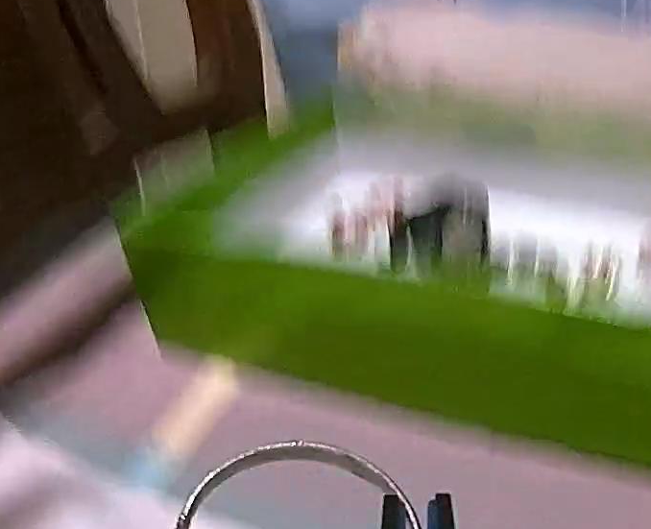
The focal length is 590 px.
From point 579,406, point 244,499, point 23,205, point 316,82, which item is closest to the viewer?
point 579,406

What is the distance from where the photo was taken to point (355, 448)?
225 mm

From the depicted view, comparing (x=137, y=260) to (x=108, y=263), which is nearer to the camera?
(x=137, y=260)

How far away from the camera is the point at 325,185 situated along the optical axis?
0.419m

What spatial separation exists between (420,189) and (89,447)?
0.885 ft

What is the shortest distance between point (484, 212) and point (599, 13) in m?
0.755

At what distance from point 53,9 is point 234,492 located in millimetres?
267

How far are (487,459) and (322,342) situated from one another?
3.15 inches

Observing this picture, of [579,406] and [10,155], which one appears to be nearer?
[579,406]

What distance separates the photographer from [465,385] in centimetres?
21.1

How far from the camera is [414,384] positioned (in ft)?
0.735

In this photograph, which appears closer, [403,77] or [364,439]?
[364,439]

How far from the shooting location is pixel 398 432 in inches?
9.03

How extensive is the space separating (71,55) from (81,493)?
0.747ft

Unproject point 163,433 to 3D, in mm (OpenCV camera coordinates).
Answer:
(-73, 71, 246)

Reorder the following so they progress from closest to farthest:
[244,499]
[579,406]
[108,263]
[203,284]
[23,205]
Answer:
[579,406]
[244,499]
[203,284]
[23,205]
[108,263]

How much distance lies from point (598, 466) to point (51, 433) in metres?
0.242

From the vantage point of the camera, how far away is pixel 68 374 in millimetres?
286

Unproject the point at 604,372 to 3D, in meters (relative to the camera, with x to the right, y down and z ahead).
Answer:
(0.091, 0.034, 0.177)

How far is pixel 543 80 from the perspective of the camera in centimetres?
39.6

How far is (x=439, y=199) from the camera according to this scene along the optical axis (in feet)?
1.150

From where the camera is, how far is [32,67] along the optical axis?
0.911 ft

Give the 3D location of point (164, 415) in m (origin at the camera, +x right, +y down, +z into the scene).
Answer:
(-0.074, 0.065, 0.256)
